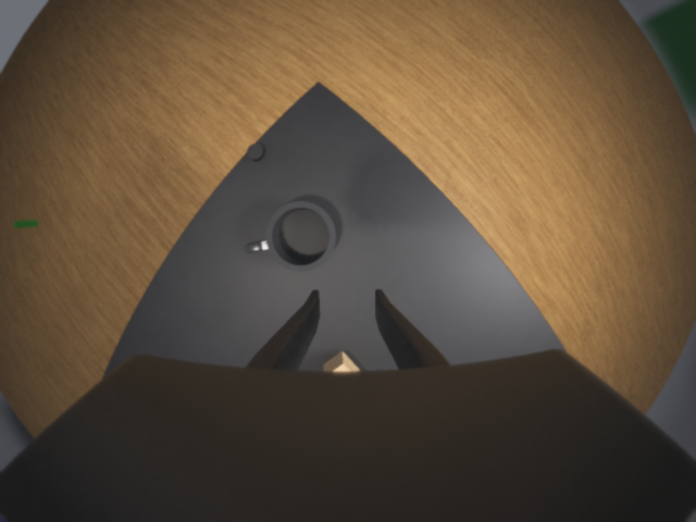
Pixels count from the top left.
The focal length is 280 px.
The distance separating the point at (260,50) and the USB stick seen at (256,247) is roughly 138.2 centimeters.
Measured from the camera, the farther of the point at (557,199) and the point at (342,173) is the point at (557,199).
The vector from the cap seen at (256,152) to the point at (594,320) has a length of 230.1 centimeters.
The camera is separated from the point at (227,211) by 39.9 centimeters.
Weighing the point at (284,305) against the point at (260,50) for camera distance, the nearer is the point at (284,305).
